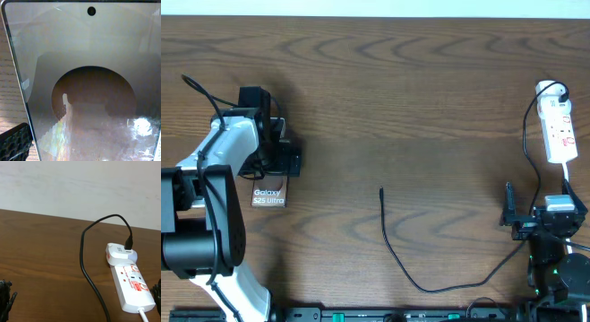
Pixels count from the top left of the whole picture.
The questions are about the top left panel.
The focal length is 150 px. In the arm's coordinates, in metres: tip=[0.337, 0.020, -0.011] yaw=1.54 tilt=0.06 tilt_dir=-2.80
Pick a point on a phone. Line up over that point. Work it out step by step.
Phone: at (96, 67)
Spot straight below the gripper: (100, 131)
Gap right in the image: about -0.002 m
Gap up in the image: about 0.046 m
Image right, in the arm's axes = (cos(yaw), sin(yaw)) = (cos(1.54), sin(1.54)) = (0.031, 1.000)
Image up, in the arm's axes = (-sin(yaw), cos(yaw)) = (-1.000, 0.031)
Move = gap right * image right + gap up * image up = -0.002 * (0.031, 1.000) + 0.046 * (-1.000, 0.031) = (-0.046, -0.001) m
New position = tip + move = (0.337, 0.020) + (-0.046, -0.001) = (0.291, 0.019) m
Length of the move = sqrt((-0.046)^2 + (-0.001)^2) = 0.046 m
Lined up before the move (within 0.02 m)? 0.046 >= 0.02, so no
